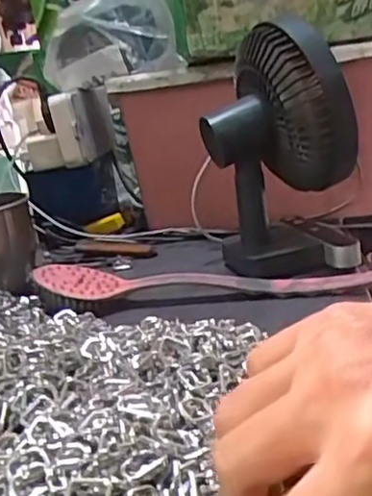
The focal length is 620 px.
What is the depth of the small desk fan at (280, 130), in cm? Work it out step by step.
Opposite edges: (260, 23), (305, 274)
Physical size ≈ 25.0 cm
Size in pixels = √((305 − 260)² + (274 − 23)²) = 255 px
Distance from the camera = focal length × physical size ÷ size in pixels = 620 × 25.0 ÷ 255 = 60.8 cm
